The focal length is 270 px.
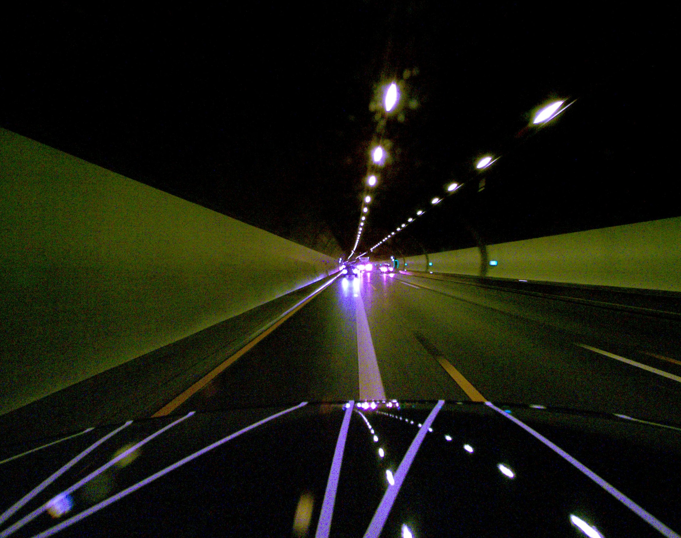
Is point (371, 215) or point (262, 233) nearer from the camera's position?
point (262, 233)

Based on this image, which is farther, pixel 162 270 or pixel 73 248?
pixel 162 270

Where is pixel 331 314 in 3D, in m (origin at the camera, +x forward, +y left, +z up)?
(9.17, 0.29, -1.57)

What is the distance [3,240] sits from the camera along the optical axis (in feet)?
10.2

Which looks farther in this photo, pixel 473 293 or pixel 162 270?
pixel 473 293

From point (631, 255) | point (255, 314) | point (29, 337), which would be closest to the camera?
point (29, 337)

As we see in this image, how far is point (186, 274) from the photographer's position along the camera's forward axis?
6.31 m

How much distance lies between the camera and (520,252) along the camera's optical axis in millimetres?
19870

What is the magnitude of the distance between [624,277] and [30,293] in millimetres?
19300

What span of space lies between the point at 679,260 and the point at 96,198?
18.1 metres

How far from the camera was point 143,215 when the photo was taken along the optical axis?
196 inches

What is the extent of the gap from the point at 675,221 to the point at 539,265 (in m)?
8.29

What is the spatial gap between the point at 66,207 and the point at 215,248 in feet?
12.6

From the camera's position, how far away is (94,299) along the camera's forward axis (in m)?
4.12

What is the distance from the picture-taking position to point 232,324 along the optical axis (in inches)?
297

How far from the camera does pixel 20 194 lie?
3213 mm

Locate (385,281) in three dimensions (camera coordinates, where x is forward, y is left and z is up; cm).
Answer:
(2509, -432, -123)

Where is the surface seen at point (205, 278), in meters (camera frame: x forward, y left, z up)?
(7.03, 3.47, -0.26)

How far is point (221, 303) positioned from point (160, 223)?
9.54ft

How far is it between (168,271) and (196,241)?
116 cm

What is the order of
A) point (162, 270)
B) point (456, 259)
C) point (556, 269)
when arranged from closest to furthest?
1. point (162, 270)
2. point (556, 269)
3. point (456, 259)

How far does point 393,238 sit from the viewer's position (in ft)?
185

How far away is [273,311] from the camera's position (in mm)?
9579
